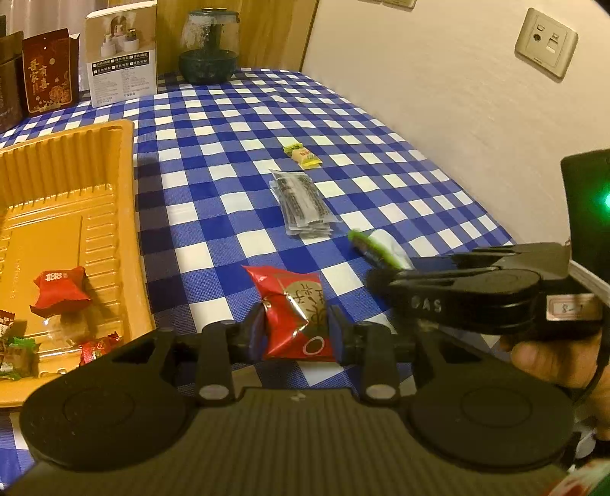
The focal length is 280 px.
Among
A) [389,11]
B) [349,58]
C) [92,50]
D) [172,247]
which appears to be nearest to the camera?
[172,247]

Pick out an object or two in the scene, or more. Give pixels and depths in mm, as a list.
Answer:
- gold round label (312,306): 143 mm
- red wrapped candy (59,292): 136 mm
- small yellow wrapped candy (303,155): 343 mm
- orange ribbed plastic tray (73,191): 241 mm

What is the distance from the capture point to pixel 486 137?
1.134 feet

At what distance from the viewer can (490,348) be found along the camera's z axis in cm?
20.6

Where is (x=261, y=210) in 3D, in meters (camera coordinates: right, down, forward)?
(-0.035, -0.030, 0.274)

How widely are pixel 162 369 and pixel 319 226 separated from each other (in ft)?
0.666

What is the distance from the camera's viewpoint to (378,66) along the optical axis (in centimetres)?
48.3

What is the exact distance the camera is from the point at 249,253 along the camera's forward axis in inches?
9.26

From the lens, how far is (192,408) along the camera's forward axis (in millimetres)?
54

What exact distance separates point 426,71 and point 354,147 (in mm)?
208

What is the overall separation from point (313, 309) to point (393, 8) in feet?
1.895

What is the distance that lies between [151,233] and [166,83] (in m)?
0.446

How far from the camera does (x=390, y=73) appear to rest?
466mm

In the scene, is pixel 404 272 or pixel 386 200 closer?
pixel 404 272

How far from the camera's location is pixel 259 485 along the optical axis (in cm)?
3.5

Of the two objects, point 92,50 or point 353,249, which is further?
point 92,50

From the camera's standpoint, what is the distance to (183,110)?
1.327 ft

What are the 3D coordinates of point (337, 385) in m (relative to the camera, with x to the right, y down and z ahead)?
(0.027, 0.096, 0.171)
